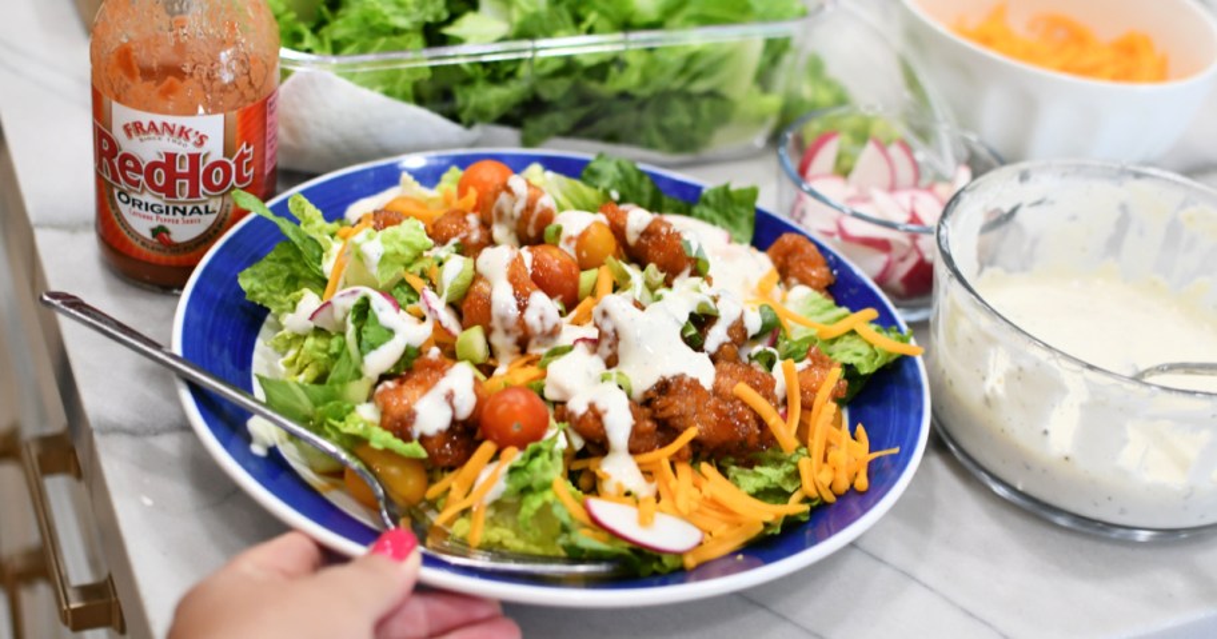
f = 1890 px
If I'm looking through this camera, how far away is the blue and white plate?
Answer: About 57.7 cm.
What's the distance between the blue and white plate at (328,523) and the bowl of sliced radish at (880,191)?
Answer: About 30.9 cm.
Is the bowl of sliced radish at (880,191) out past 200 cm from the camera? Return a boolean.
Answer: False
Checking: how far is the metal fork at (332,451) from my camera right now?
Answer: About 59.0 cm.
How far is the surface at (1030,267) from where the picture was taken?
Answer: About 73.2 cm.
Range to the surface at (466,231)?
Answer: About 67.9 cm.
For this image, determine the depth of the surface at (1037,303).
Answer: About 71.4 cm.
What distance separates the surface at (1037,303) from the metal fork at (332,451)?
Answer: About 28.1 cm.
